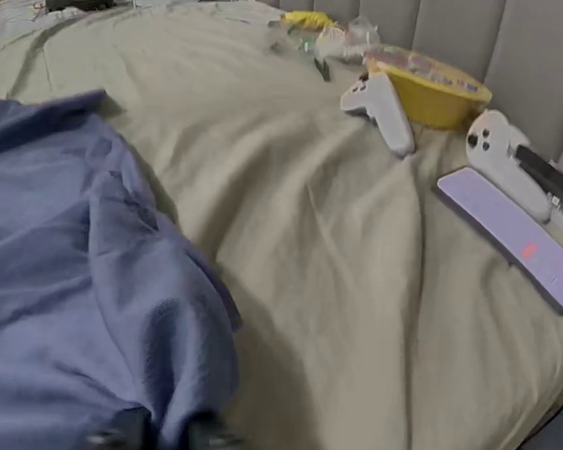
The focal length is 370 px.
1. please estimate depth for the spot at pixel (x=95, y=9)
[millimetres] No need to be exact. Tell me briefly.
Approximately 3053 millimeters.
2. How far into the scene is the spot at pixel (x=6, y=144), counting from the camera? [millimetres] No need to be exact. Tell me briefly.
I'd estimate 258 millimeters.
3. What depth does the camera see the spot at pixel (x=379, y=263) at? [millimetres] No need to be exact. Tell me briefly.
It's roughly 236 millimeters from the lens.
4. I need the actual distance from the spot at pixel (x=379, y=263) to the spot at pixel (x=288, y=96), not the on-screen one. [millimetres] No need to be exact. Tell me briefly.
I'd say 262 millimeters.
